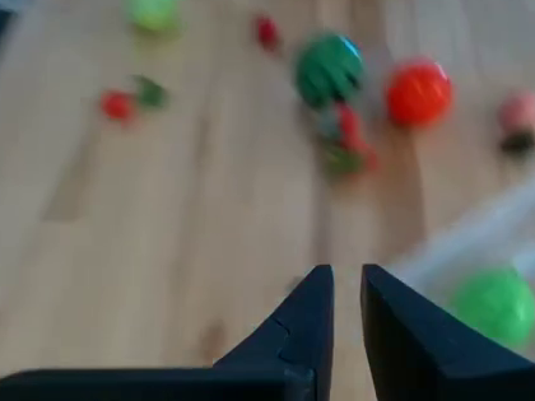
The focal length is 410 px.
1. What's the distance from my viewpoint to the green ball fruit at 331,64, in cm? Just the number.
32.2
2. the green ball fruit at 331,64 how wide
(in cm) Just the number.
5.6
